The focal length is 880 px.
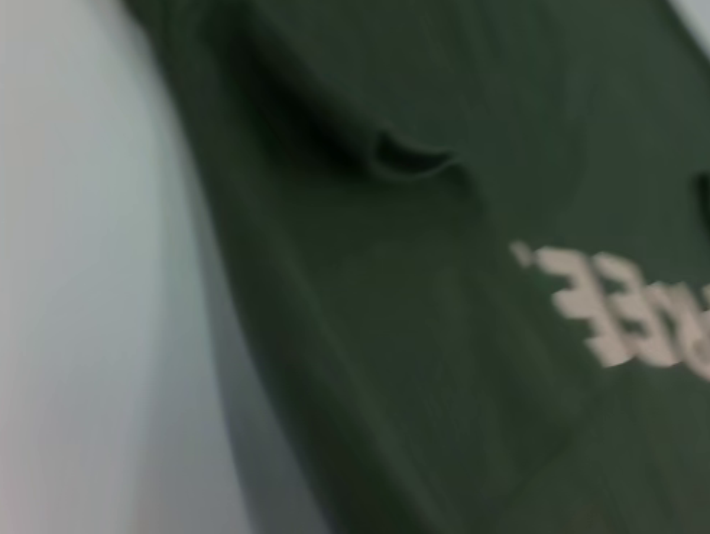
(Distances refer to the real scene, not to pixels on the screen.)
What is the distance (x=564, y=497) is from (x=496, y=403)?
3.7 centimetres

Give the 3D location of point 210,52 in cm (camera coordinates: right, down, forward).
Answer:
(-5.0, -7.4, 30.0)

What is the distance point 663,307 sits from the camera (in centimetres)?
42.4

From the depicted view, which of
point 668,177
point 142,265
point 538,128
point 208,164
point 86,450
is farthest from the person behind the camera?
point 668,177

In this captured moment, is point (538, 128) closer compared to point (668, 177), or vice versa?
point (538, 128)

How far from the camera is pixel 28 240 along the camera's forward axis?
0.225m

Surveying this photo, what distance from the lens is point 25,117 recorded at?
0.803ft

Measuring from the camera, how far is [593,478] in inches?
12.46

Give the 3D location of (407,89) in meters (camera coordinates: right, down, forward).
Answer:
(0.023, -0.078, 0.383)

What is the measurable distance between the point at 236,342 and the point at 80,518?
0.229ft

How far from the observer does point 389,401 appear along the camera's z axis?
0.270 meters

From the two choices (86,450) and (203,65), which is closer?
(86,450)

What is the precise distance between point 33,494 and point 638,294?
0.992ft

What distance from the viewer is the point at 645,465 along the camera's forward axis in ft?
1.121

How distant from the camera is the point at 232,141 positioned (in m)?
0.288

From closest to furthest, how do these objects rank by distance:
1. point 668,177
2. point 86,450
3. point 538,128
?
point 86,450
point 538,128
point 668,177

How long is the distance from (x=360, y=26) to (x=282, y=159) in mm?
115

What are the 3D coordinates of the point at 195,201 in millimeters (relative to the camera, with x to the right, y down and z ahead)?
(-49, -20, 269)

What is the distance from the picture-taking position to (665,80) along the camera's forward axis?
0.596m

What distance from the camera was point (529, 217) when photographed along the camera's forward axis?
390mm

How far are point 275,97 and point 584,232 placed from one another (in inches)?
7.01

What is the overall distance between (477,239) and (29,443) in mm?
203

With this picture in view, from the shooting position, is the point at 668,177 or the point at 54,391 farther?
the point at 668,177
